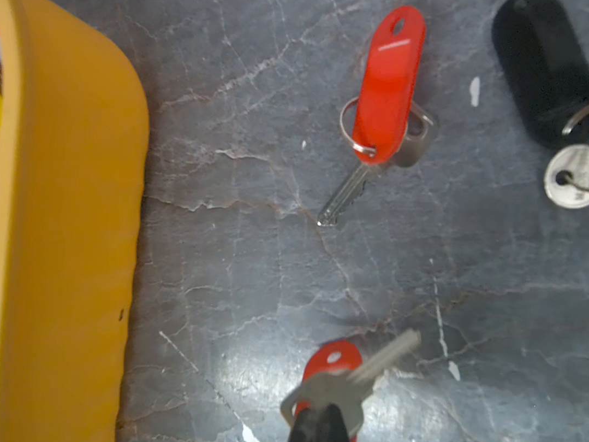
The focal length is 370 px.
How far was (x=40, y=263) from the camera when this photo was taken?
11.4 centimetres

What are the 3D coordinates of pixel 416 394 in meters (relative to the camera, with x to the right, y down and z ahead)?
(0.044, 0.058, 0.131)

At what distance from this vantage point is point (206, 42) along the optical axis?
0.15 meters

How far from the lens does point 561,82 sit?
105 mm

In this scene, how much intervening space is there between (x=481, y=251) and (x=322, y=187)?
59 mm

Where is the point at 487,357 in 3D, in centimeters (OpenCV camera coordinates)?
(6.6, 4.3, 12.2)

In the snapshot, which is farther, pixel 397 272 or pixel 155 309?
pixel 155 309

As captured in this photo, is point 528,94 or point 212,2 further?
point 212,2

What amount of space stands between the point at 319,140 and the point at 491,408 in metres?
0.11

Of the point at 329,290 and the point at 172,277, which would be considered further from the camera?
the point at 172,277

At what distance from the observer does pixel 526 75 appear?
0.360ft

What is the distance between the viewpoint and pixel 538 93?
4.27 inches

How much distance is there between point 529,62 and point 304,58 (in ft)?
0.25

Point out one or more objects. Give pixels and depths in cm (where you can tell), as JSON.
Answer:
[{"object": "red-tagged key", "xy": [335, 379]}, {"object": "round-headed black-tagged key", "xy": [541, 67], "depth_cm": 10.7}]

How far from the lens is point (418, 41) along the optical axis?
109 mm

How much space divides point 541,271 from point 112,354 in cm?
16.7

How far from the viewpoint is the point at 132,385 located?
0.17 metres

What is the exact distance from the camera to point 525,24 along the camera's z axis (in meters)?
0.11
